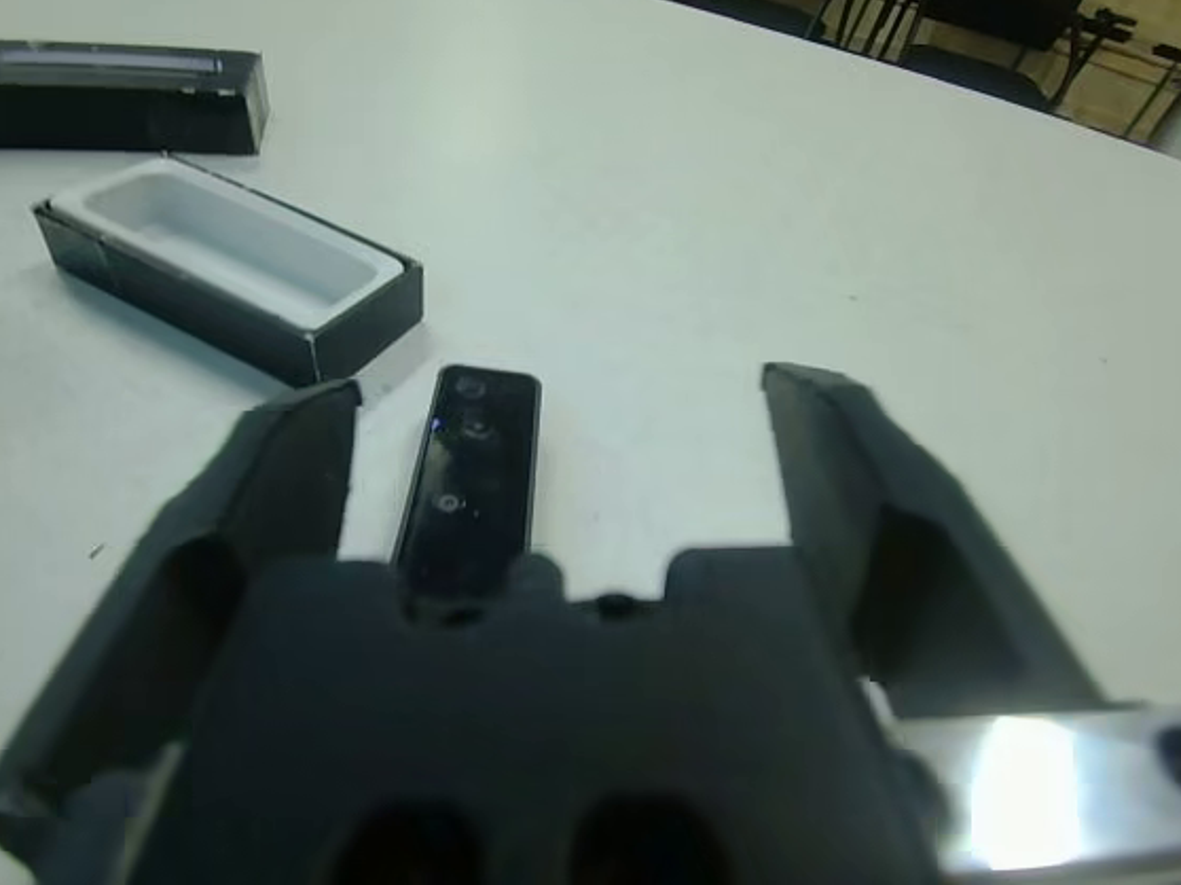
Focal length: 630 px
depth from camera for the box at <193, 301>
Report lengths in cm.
17.0
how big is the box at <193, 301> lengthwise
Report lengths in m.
0.107
